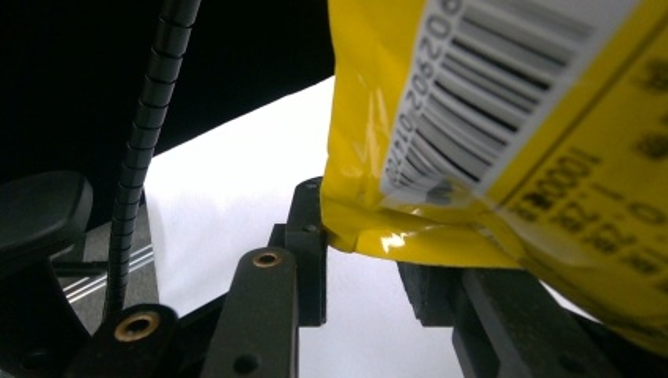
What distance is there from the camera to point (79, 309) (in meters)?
1.144

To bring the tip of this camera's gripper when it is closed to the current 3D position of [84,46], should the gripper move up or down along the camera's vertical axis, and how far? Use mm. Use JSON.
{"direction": "up", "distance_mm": 287}

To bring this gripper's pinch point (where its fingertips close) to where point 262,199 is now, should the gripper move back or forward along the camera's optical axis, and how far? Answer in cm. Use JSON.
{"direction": "forward", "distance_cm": 18.5}

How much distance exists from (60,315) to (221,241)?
140 millimetres

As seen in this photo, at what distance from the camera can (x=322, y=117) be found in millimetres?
358

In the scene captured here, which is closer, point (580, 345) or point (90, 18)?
point (580, 345)

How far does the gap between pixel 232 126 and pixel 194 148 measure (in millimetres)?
48

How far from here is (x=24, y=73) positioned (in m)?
0.659

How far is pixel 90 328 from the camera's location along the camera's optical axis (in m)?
1.085

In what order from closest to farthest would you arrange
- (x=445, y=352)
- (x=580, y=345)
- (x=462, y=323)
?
(x=580, y=345), (x=462, y=323), (x=445, y=352)

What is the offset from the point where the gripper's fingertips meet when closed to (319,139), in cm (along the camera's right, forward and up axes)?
(-2.3, 22.1, 5.4)

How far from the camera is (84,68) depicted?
69.1 cm

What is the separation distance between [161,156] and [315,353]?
287 mm

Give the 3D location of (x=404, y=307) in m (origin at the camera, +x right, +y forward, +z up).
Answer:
(0.043, 0.206, -0.072)

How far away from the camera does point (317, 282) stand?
80mm

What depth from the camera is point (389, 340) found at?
0.639 ft

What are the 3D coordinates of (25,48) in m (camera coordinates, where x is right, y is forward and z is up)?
(-0.575, 0.638, 0.263)

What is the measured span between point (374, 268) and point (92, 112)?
79.2cm

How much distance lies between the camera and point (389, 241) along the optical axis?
2.77 inches

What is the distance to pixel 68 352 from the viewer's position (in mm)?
291

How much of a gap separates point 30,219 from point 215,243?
0.393ft

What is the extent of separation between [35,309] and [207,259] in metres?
0.132

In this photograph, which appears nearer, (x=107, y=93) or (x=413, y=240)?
(x=413, y=240)

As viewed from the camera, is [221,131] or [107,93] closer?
[221,131]

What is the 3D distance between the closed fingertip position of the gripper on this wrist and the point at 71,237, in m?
0.225

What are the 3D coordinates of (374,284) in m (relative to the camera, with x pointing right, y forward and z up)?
(0.026, 0.221, -0.062)

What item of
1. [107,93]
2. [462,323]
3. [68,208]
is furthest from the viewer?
[107,93]
